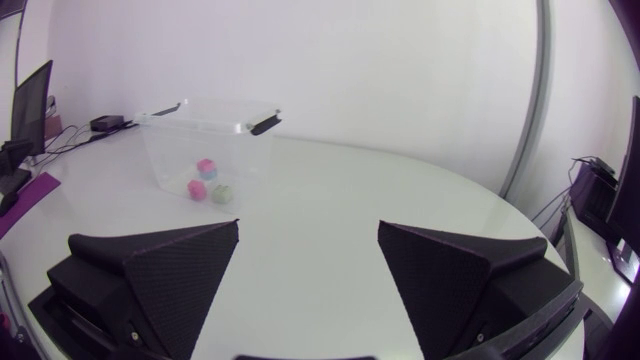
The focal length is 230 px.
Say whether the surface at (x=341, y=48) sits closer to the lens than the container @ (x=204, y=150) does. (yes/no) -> No.
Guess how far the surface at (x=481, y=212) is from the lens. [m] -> The depth is 0.449 m.
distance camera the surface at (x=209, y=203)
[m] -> The depth is 0.411 m.
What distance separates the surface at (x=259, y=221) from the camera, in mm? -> I'd say 392 mm.
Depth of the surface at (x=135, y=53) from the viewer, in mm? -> The camera is 739 mm from the surface at (x=135, y=53).
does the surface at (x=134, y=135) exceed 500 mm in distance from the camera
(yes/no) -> Yes.
